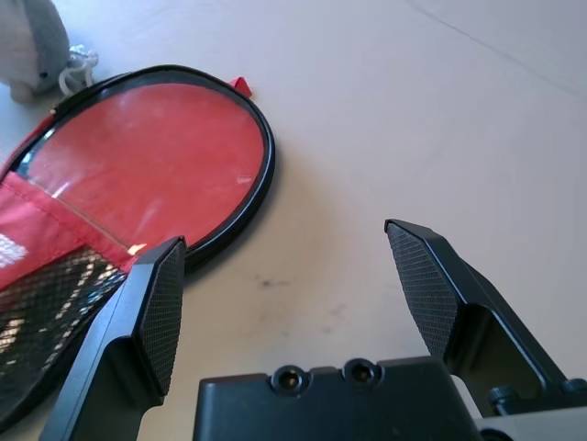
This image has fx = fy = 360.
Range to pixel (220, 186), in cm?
It's about 24.7 cm away.

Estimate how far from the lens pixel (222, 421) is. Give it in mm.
Roughly 58 mm from the viewpoint.

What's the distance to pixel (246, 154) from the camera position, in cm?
It's roughly 25.8 cm from the lens.

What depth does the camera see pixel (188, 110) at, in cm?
Estimated at 27.5 cm.

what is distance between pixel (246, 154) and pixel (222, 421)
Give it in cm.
They're about 21.6 cm apart.

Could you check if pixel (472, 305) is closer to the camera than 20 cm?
Yes.

